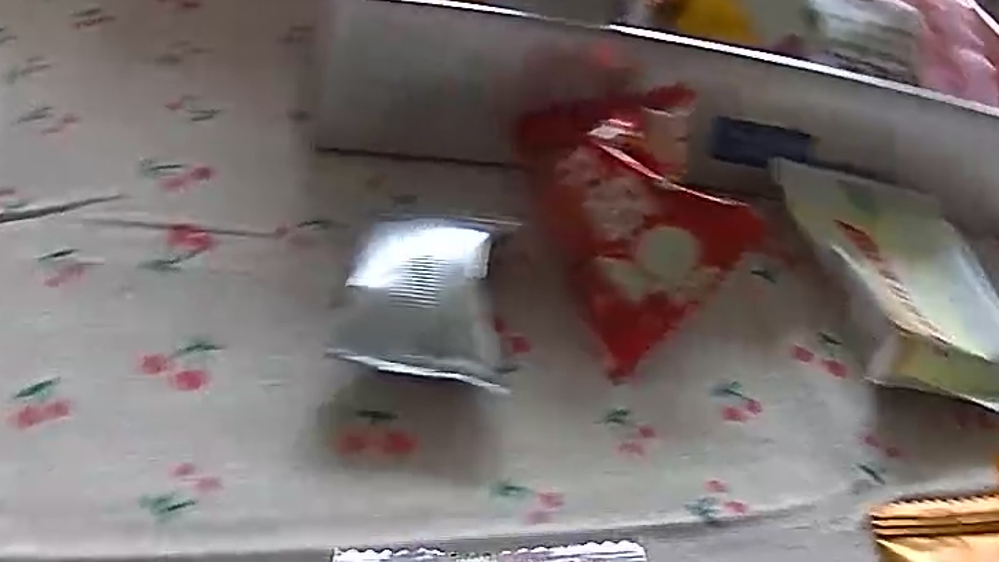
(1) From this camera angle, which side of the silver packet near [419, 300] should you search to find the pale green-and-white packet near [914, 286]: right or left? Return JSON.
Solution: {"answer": "right"}
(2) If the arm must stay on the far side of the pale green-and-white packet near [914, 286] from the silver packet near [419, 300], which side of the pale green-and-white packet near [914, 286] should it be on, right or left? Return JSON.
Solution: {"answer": "right"}
